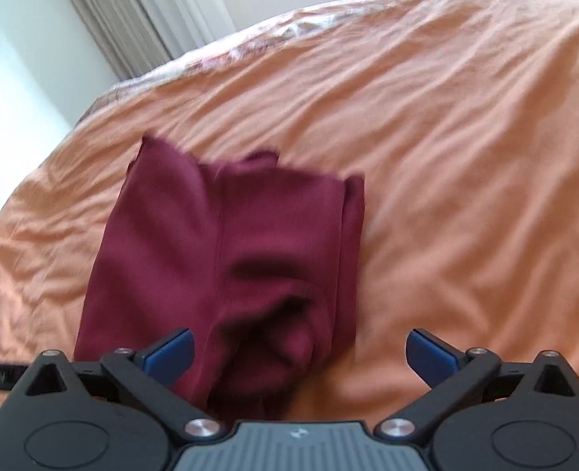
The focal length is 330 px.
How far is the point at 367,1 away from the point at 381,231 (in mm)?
1219

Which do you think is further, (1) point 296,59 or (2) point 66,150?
(2) point 66,150

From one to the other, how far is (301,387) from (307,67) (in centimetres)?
44.8

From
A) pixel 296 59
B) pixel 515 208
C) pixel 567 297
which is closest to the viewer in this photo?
pixel 567 297

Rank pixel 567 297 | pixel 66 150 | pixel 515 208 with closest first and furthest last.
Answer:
pixel 567 297, pixel 515 208, pixel 66 150

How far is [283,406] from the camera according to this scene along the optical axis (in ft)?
0.631

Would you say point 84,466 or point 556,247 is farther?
point 556,247

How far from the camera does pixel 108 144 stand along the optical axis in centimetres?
52.2

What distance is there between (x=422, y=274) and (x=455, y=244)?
0.108 feet

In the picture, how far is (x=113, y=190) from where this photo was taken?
0.451 metres

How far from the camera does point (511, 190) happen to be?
8.27 inches

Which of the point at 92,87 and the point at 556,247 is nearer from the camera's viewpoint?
the point at 556,247

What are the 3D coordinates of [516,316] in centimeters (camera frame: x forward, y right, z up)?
(16.9, 14.3, -4.9)

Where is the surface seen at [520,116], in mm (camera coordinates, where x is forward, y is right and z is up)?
(232, 205, 110)

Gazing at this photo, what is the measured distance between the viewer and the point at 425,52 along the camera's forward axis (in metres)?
0.369

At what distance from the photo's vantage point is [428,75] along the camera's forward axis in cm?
33.8

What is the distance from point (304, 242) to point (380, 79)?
26.6 centimetres

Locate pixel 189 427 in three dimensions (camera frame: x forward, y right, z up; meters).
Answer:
(0.055, -0.020, -0.037)

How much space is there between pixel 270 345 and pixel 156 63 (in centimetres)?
287.4

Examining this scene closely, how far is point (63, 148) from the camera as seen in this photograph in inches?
22.90

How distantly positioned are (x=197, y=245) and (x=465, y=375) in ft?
0.735

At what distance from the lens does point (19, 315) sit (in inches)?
14.93

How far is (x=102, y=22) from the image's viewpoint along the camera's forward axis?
200.2cm
